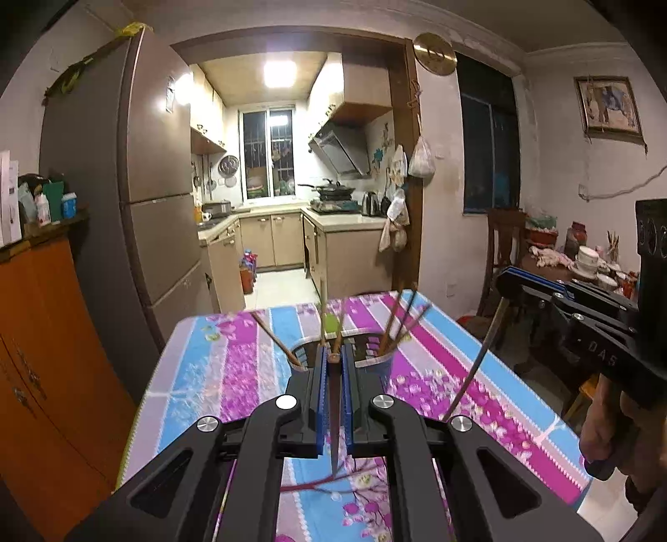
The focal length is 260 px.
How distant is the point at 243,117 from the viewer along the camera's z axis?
2.87 meters

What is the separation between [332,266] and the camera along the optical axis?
5.959 ft

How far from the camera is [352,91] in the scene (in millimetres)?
1388

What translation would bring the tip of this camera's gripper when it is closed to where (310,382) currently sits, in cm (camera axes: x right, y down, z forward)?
(-0.8, 0.3, -3.7)

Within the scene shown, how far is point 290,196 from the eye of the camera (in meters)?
3.48

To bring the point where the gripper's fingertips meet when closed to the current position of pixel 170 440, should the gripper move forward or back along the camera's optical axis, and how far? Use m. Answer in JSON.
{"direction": "forward", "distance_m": 0.181}

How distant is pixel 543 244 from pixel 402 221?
122.4 centimetres

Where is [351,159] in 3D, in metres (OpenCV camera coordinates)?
(0.175, -1.130, 2.127)

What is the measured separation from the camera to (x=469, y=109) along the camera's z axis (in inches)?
53.89

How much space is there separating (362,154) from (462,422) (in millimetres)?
2424

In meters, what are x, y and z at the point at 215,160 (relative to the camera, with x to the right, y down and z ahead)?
(-1.569, -1.654, 2.905)

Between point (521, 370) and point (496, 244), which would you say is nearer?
point (521, 370)

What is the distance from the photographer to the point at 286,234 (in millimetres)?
3099

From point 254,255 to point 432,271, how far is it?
210.2 centimetres

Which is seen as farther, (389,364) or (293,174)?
(293,174)

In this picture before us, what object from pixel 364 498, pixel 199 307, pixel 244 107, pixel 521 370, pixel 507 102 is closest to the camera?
pixel 364 498

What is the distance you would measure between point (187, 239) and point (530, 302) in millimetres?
1220

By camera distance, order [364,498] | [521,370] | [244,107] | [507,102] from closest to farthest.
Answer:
1. [364,498]
2. [521,370]
3. [507,102]
4. [244,107]

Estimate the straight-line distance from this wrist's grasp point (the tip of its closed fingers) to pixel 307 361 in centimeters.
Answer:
23.9

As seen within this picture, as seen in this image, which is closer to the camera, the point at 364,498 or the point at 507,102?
the point at 364,498

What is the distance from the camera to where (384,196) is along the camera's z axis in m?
1.95

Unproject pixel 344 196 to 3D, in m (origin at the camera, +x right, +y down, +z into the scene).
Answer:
(0.108, -0.798, 2.263)

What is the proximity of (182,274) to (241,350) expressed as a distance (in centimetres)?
62.6

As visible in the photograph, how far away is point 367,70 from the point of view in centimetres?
133.4

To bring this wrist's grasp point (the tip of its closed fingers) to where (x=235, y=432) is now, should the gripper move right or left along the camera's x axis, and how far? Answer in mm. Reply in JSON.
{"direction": "left", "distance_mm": 31}

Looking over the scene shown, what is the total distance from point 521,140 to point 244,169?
335.3cm

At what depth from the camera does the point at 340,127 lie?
2.01 meters
